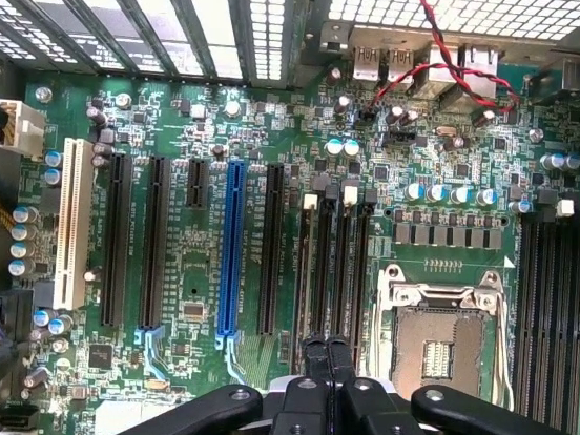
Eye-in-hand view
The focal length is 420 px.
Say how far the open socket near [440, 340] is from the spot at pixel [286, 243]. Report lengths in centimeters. 10.0 cm
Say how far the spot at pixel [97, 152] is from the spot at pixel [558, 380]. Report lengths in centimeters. 27.7 cm
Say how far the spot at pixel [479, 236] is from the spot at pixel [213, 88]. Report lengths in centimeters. 16.4 cm
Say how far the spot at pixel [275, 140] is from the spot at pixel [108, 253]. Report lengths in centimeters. 10.5 cm
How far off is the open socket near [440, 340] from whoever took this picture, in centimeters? 22.2 cm
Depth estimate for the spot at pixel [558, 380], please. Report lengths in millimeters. 224 mm
